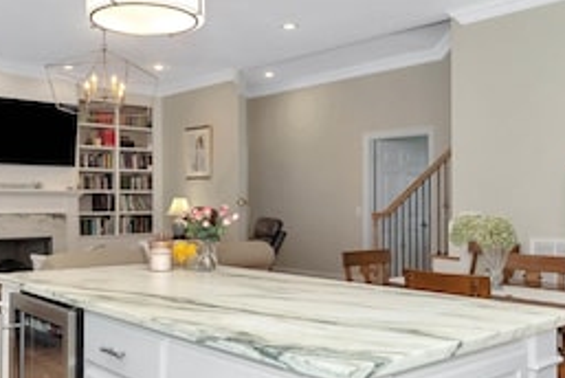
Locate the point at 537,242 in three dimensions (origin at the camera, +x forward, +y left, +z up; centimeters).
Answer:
(494, -192, -40)

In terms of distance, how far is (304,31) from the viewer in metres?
6.24

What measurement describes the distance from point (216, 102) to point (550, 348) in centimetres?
703

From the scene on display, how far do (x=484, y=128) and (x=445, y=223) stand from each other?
1.64 m

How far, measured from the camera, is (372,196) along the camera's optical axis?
8.21m

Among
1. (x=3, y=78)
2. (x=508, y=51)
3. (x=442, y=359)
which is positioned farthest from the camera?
(x=3, y=78)

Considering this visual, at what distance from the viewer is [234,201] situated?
27.2 ft

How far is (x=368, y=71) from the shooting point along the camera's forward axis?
8.17 m

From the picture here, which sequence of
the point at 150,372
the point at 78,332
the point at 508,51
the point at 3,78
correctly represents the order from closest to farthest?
the point at 150,372 → the point at 78,332 → the point at 508,51 → the point at 3,78

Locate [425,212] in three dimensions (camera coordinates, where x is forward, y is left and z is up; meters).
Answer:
(7.09, -1.55, -0.25)

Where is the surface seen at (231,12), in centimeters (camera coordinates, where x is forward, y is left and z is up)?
(559, 44, 153)

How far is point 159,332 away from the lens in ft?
5.69

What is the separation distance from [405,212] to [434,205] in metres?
0.47

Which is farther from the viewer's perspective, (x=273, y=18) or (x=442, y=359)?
(x=273, y=18)

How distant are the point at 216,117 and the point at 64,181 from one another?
208cm

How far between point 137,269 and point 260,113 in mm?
6882

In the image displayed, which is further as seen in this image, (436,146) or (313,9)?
(436,146)

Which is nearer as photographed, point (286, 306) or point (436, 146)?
point (286, 306)

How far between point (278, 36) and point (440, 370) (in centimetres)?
536

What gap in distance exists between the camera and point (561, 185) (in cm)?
484

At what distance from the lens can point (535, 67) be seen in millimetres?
4993

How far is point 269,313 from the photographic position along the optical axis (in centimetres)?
176

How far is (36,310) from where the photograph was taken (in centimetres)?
232
